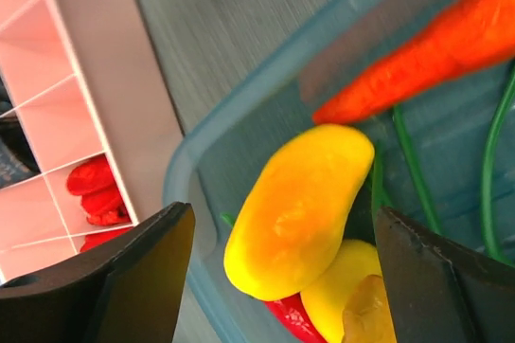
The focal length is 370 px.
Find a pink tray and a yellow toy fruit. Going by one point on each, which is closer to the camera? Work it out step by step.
Pink tray: at (69, 42), depth ≈ 23.8 cm
Yellow toy fruit: at (286, 236), depth ≈ 20.3 cm
Compare the depths: 20.3 < 23.8
Closer: yellow toy fruit
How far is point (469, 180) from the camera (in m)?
0.227
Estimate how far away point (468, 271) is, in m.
0.080
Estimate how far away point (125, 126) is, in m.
0.265
